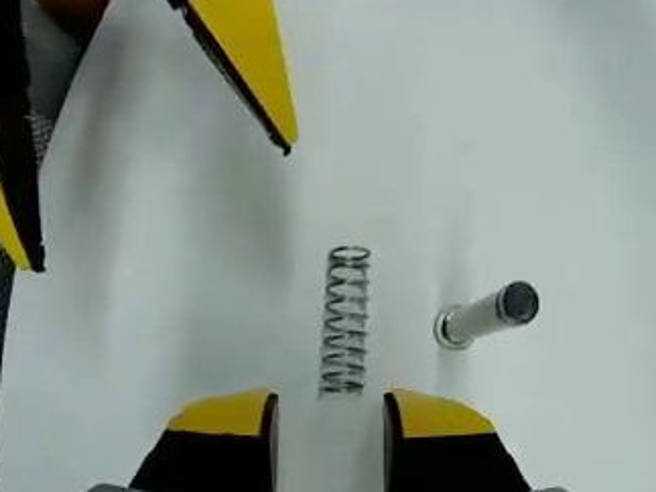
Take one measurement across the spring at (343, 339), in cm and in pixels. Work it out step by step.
Actual size ≈ 5.4 cm
Edges: (341, 392), (349, 246)
Size in pixels = √((349 - 341)² + (392 - 246)²) = 146 px
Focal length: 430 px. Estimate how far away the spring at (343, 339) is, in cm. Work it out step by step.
Distance = focal length · actual size / size in pixels = 430 · 5.4 / 146 = 15.9 cm
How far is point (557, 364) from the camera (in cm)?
14.2
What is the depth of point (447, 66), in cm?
19.5
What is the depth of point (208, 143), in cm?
18.1
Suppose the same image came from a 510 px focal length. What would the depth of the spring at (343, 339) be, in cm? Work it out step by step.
Distance = focal length · actual size / size in pixels = 510 · 5.4 / 146 = 18.9 cm
